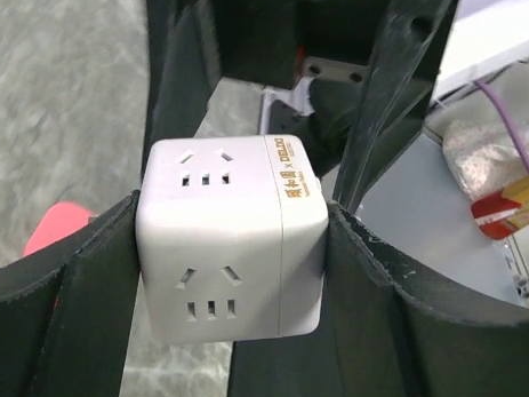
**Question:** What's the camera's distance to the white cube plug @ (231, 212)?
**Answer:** 0.130 m

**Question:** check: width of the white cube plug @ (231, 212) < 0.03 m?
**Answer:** no

